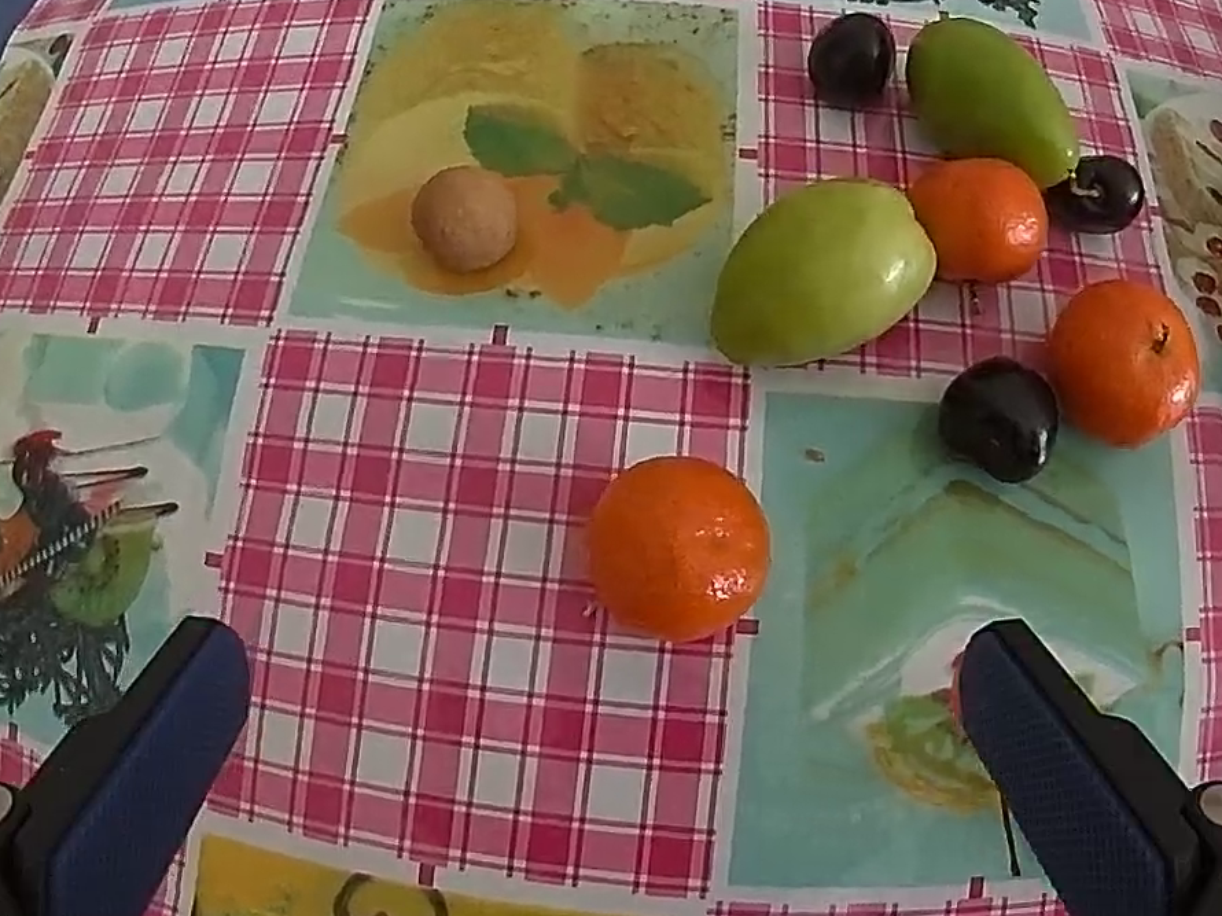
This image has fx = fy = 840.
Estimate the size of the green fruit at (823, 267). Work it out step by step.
Physical span ≈ 5.2 cm
Edge pixels: (709, 325), (917, 221)
Span in the image = √((917 - 709)² + (325 - 221)²) = 233 px
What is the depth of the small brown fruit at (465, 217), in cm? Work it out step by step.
Physical span ≈ 2.6 cm
Edge pixels: (442, 170), (490, 266)
Span in the image = √((490 - 442)² + (266 - 170)²) = 107 px
Depth = focal length × physical span / span in the image = 840 × 2.6 / 107 = 20.4 cm
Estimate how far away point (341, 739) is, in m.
0.17
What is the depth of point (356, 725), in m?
0.17
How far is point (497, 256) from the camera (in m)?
0.20
